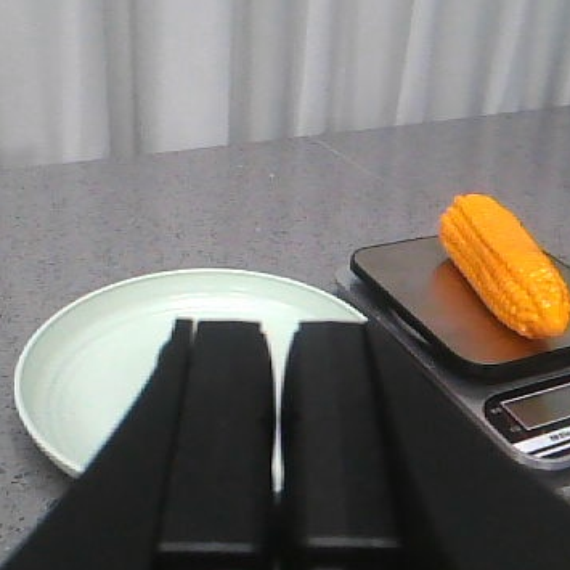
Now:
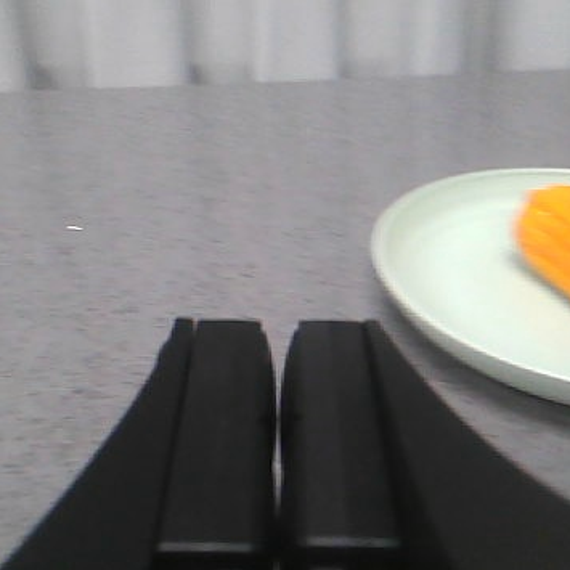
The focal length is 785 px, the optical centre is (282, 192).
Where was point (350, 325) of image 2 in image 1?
on the gripper
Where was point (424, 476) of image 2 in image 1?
on the gripper
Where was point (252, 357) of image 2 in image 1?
on the gripper
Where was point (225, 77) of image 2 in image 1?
out of view
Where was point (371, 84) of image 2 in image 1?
[15, 175]
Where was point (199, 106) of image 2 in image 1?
out of view
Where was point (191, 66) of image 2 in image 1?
out of view
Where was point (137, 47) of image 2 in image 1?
out of view
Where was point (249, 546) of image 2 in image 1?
on the gripper
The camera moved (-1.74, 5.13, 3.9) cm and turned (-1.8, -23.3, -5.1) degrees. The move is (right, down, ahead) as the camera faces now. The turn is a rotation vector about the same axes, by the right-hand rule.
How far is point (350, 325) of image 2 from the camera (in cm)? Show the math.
Same point in image 1: it moves with the camera, so can't triangulate
Depth ~ 11.6 cm
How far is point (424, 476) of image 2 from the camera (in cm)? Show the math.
Same point in image 1: it moves with the camera, so can't triangulate
Depth ~ 7.5 cm
